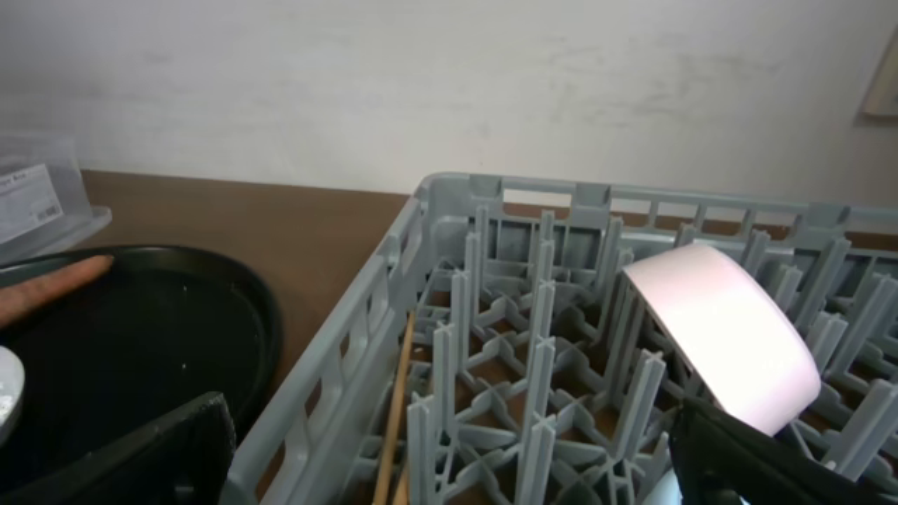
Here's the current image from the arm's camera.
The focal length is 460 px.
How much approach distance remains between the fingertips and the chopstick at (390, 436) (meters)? roughly 0.128 meters
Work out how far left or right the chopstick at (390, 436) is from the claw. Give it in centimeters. left by 3.3 centimeters
